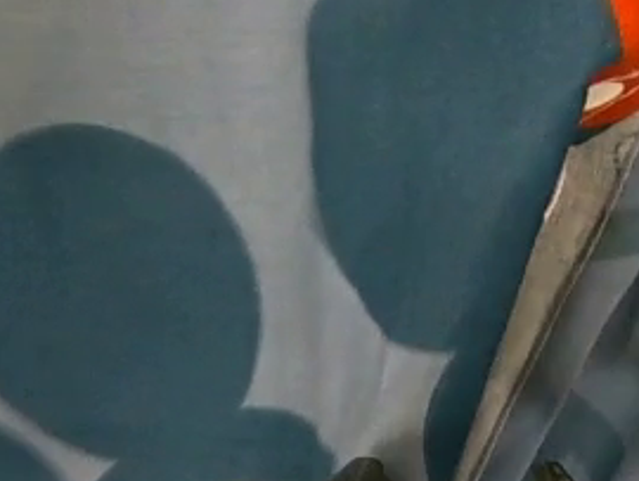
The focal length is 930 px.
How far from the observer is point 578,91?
135 mm

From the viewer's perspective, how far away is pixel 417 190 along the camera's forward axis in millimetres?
153

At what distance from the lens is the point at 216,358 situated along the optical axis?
7.76 inches

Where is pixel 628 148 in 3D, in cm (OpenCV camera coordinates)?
(5.1, -1.6, 15.1)

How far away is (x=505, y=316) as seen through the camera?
14.7 centimetres

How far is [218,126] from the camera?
18.5 centimetres

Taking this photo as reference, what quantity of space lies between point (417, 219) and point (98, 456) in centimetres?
10.1

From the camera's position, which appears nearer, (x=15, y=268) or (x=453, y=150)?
(x=453, y=150)

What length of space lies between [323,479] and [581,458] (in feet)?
0.181

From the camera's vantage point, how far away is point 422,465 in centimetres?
15.6

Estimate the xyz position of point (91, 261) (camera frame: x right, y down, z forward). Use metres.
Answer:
(-0.046, 0.005, 0.201)

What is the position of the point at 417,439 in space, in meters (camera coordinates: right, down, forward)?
(0.016, 0.034, 0.155)

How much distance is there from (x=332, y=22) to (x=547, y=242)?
0.052 metres

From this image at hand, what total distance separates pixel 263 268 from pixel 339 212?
28 millimetres

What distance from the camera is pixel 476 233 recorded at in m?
0.144

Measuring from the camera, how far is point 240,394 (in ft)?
0.646

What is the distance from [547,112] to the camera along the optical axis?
137mm

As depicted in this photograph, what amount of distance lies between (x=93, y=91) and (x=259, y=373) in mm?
63

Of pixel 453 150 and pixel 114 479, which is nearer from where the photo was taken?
pixel 453 150

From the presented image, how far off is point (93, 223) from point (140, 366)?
3.1 cm

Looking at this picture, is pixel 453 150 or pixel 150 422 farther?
pixel 150 422
